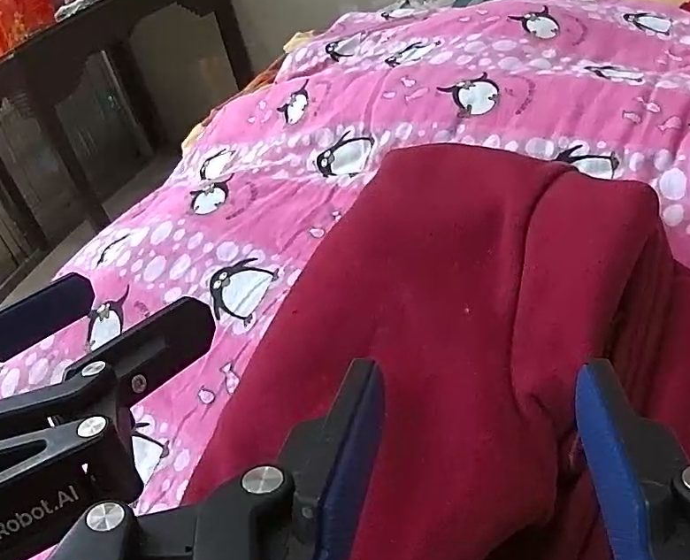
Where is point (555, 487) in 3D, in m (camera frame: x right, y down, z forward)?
(0.061, 0.065, 0.149)

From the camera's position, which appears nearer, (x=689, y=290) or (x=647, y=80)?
(x=689, y=290)

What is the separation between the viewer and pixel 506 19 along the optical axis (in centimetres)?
45.4

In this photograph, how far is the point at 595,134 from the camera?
315 millimetres

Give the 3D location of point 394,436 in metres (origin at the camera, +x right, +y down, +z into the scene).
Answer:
(0.015, 0.053, 0.180)

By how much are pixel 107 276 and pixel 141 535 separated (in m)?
0.374

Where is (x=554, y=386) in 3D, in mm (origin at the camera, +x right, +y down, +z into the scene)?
(70, 37, 174)

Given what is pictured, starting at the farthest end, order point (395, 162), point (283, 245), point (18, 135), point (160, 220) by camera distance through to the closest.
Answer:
point (18, 135)
point (160, 220)
point (283, 245)
point (395, 162)

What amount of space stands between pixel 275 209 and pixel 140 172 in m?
2.298

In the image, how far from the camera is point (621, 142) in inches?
11.94

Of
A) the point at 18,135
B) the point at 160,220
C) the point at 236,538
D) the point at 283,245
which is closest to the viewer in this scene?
the point at 236,538

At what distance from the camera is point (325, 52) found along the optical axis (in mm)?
660

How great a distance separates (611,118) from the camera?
1.038 feet

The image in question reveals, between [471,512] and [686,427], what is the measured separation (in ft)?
0.293

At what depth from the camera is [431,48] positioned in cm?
46.4

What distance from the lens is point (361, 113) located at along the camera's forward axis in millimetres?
430

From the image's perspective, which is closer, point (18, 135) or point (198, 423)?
point (198, 423)

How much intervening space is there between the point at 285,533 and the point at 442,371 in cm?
13.0

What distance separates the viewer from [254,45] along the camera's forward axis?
185.4cm

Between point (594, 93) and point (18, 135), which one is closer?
point (594, 93)

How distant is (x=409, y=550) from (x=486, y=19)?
46.9 centimetres

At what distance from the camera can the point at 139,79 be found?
91.72 inches

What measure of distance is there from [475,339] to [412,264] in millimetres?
53
